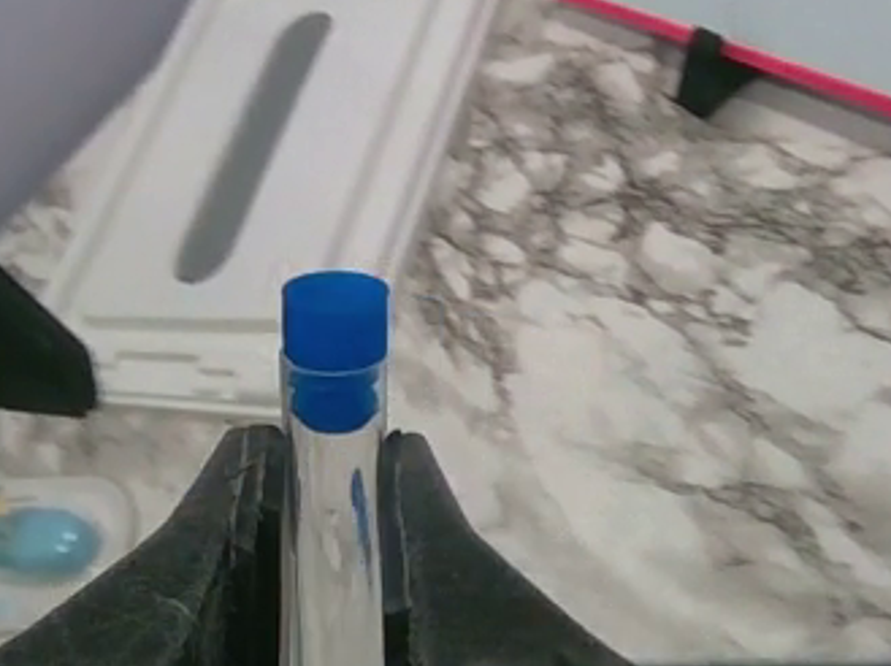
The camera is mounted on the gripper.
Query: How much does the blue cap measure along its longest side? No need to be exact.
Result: around 2 cm
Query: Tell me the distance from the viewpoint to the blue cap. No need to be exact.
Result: around 14 cm
